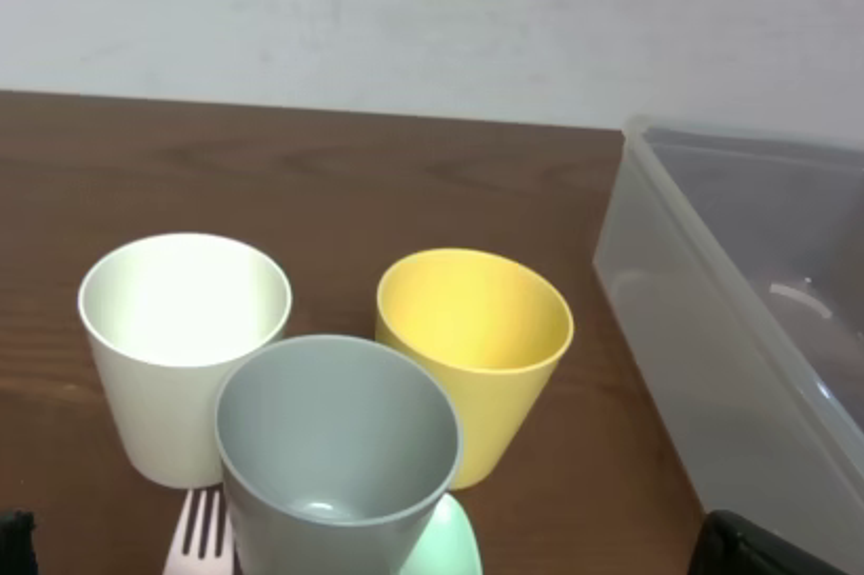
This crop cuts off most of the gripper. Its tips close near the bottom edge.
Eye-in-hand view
**Needed: the hand-frame displacement taking the fingertips to the fork at <197, 571>. Roughly is fine. Use a full sentence.**
Go 2 inches to the left, 5 inches down and 4 inches forward.

